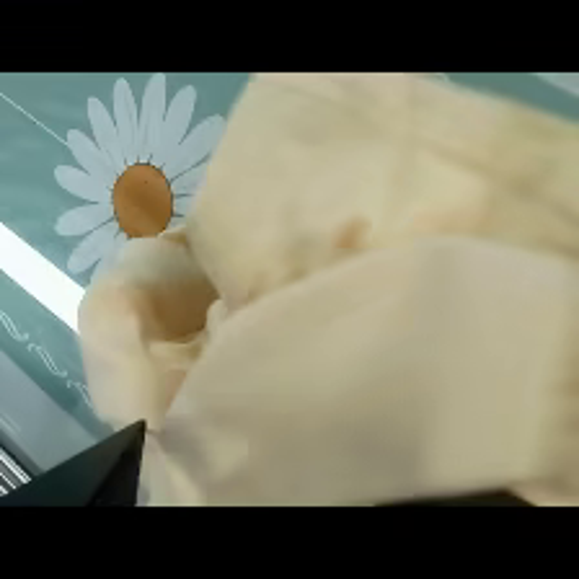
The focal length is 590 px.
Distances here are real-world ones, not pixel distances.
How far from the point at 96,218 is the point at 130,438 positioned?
0.19m

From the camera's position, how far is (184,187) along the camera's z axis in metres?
0.30

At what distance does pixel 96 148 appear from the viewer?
32.4 cm

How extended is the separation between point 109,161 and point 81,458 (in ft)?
0.68

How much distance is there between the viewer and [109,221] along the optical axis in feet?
1.08

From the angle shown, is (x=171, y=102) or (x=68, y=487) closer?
(x=68, y=487)

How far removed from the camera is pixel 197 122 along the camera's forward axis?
0.29 metres

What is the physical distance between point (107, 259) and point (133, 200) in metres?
0.04

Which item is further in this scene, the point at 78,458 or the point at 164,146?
the point at 164,146

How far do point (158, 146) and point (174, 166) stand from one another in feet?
0.05

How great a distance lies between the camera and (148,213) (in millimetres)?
314

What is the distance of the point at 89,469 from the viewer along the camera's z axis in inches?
5.96

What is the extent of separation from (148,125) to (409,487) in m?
0.23

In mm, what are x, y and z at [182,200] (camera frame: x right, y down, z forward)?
(-35, -62, 302)

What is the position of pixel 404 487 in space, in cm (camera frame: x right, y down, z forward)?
(4.3, 4.6, 16.5)

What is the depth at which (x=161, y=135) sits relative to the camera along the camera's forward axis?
0.30m

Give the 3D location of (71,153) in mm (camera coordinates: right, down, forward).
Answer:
(-101, -95, 334)

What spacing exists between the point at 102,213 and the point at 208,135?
81mm

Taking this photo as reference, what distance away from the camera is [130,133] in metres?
0.31

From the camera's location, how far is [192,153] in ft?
0.97

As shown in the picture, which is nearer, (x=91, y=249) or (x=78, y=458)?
(x=78, y=458)
